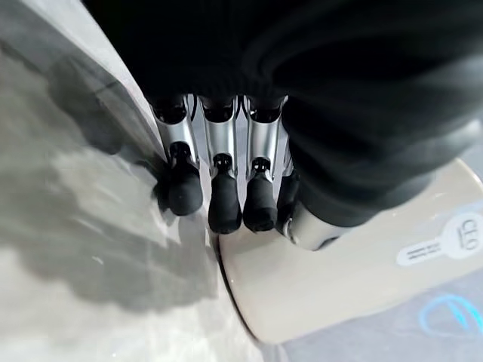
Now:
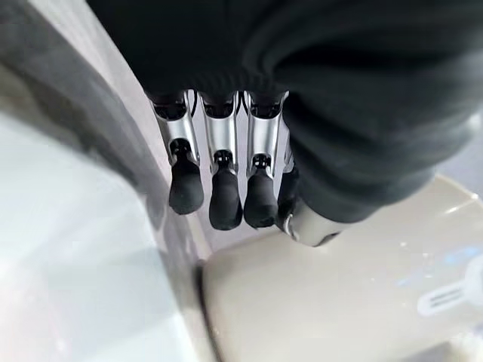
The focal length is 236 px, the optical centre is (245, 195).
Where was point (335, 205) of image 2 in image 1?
on the gripper
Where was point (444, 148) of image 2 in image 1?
on the gripper
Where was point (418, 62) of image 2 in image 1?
on the gripper
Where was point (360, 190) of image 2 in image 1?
on the gripper
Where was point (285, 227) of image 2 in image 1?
on the gripper
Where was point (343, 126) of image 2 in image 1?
on the gripper
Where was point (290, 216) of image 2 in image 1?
on the gripper
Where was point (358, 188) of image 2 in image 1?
on the gripper
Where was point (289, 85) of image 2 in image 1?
on the gripper
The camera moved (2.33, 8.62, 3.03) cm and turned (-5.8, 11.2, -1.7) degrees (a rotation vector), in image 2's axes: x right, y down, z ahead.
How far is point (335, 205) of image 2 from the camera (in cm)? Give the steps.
In image 1: it moves with the camera, so can't triangulate
Depth by eye ≈ 8.2 cm
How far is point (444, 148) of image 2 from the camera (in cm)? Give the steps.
In image 1: it moves with the camera, so can't triangulate
Depth by eye ≈ 6.2 cm
